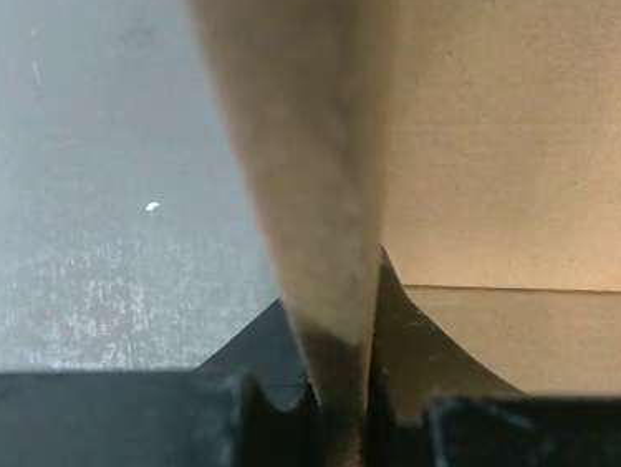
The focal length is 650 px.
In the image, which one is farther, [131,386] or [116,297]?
[116,297]

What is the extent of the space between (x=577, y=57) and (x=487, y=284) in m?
0.074

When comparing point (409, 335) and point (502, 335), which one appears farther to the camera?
point (502, 335)

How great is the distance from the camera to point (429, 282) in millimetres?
195

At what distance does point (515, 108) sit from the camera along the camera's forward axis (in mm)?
191

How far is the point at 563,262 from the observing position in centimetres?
19.0

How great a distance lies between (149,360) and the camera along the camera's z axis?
8.14 inches

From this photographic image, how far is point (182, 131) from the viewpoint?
0.672 ft

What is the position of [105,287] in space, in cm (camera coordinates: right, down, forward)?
(-6.4, 1.7, 20.8)

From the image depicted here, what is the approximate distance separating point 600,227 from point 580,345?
0.035 metres

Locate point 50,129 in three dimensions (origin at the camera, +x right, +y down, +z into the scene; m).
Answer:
(-0.084, -0.034, 0.210)

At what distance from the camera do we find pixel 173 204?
20.5 cm

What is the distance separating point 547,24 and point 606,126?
0.036m

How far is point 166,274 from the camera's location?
20.6cm

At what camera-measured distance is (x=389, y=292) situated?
11.3 cm

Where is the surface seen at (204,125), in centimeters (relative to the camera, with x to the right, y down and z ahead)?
(-3.3, -3.4, 20.4)

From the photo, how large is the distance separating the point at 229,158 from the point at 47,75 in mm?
67

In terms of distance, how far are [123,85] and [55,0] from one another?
3.7cm

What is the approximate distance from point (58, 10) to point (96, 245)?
3.07 inches

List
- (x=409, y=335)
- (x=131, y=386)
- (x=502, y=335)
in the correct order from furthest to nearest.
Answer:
1. (x=502, y=335)
2. (x=409, y=335)
3. (x=131, y=386)

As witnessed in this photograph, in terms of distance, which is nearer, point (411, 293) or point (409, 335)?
point (409, 335)

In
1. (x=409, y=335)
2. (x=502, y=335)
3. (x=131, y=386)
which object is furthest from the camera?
(x=502, y=335)

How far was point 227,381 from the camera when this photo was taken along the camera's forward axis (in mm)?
36
